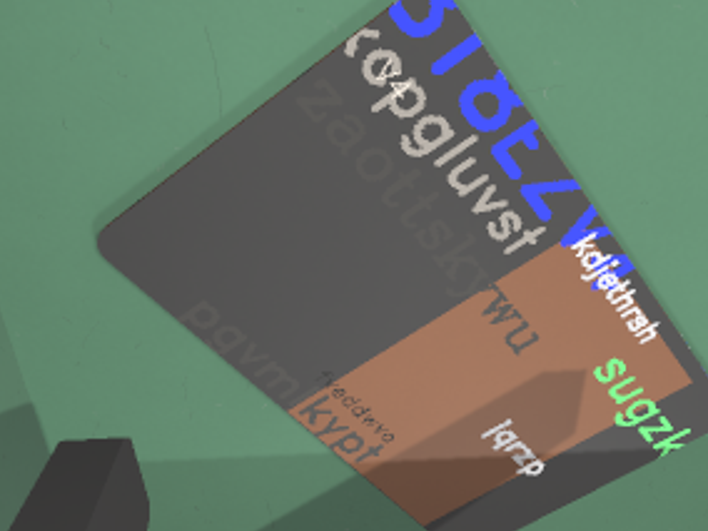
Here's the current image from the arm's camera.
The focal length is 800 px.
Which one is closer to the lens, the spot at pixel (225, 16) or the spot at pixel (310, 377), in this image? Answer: Should be the spot at pixel (225, 16).
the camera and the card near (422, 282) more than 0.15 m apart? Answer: no
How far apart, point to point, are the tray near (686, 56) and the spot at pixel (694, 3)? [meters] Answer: Roughly 0.006 m.
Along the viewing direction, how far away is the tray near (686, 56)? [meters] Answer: Roughly 0.093 m from the viewpoint.
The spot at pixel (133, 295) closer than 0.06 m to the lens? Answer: no
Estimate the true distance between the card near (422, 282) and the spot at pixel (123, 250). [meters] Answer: About 0.039 m.
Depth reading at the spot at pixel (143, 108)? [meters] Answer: Close to 0.095 m.
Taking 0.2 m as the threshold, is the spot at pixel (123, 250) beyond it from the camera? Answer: no
